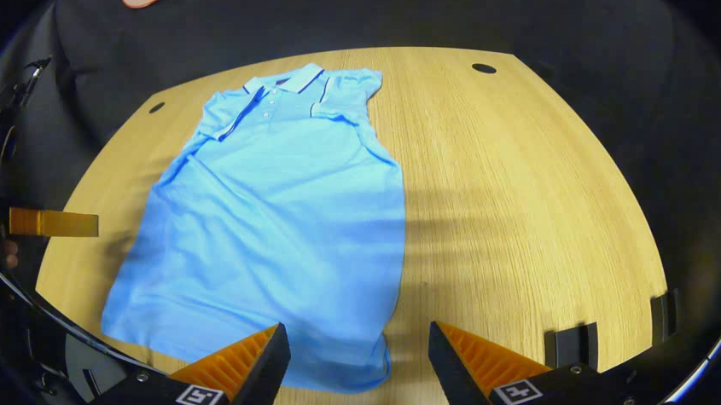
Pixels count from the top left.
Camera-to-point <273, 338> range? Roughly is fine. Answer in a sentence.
It's 5 inches away.
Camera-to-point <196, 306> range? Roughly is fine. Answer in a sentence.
It's 8 inches away.
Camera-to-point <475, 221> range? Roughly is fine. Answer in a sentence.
It's 10 inches away.
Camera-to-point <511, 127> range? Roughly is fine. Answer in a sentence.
It's 13 inches away.
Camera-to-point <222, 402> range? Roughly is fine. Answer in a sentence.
It's 2 inches away.
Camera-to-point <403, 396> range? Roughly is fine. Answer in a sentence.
It's 6 inches away.
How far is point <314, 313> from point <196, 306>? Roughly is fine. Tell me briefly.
Looks like 5 inches.
